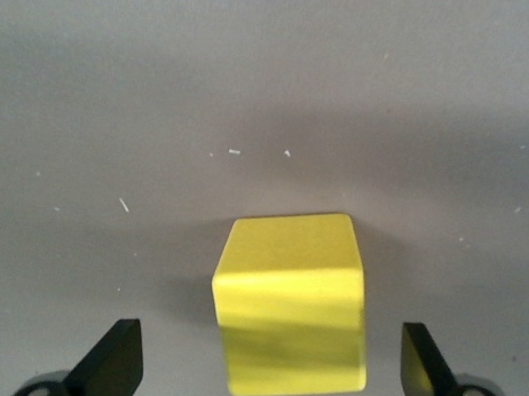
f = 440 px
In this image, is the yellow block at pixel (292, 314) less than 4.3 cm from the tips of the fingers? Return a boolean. True
